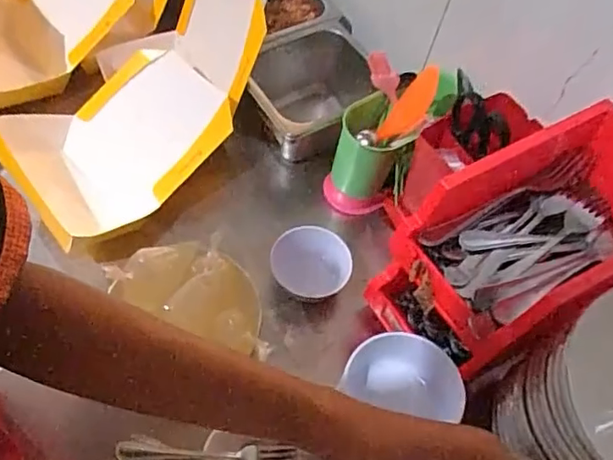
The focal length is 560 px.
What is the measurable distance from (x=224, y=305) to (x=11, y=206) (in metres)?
0.302

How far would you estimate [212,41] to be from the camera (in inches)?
34.98

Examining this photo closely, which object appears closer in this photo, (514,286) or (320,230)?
(514,286)

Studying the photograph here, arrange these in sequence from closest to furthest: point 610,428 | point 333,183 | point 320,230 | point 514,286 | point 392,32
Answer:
point 610,428
point 514,286
point 320,230
point 333,183
point 392,32

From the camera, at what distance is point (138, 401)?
1.187 feet

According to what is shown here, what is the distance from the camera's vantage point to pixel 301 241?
68.6cm

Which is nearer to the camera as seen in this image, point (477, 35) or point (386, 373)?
point (386, 373)

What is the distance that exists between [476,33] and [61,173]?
1.909ft

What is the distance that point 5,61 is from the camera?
34.82 inches

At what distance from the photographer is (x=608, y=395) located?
48.3 centimetres

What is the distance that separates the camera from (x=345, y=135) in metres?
0.705

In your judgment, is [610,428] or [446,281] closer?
[610,428]

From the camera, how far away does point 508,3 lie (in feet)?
2.299

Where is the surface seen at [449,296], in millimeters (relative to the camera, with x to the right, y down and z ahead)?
(126, 60, 534)

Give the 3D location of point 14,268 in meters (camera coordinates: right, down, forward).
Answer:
(-0.188, 0.025, 0.341)

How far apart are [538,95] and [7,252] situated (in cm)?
69.9

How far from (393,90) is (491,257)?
255mm

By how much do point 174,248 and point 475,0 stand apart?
46.5cm

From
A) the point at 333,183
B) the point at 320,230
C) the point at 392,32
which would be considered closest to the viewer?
the point at 320,230

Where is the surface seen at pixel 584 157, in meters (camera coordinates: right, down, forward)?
(0.260, -0.068, 0.583)

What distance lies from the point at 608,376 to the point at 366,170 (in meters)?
0.358

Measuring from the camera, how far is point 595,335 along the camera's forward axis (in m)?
0.481

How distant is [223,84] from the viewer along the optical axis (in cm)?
96.4
